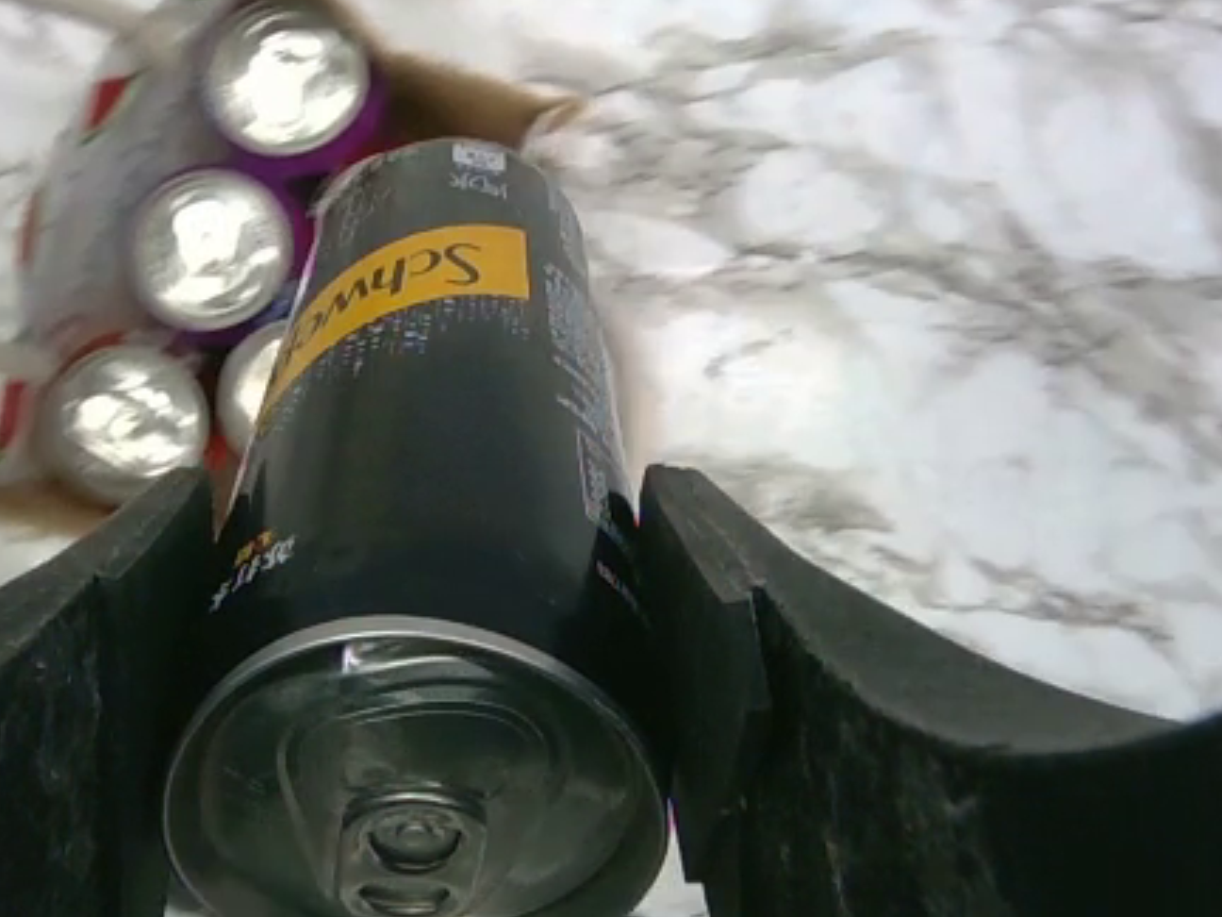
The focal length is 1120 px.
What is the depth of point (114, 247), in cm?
42.7
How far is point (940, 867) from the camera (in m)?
0.06
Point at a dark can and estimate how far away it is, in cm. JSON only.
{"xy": [414, 776], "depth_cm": 11.3}
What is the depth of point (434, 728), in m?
0.11
